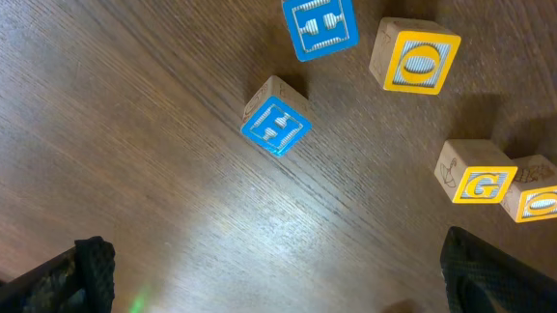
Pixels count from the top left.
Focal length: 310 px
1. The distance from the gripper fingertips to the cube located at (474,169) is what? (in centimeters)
about 15.6 cm
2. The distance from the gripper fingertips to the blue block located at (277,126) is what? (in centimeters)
about 9.1 cm
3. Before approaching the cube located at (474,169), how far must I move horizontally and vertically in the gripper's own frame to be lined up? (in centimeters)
12.5 cm to the right, 2.5 cm down
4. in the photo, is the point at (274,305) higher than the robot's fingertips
no
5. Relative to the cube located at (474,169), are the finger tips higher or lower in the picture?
lower
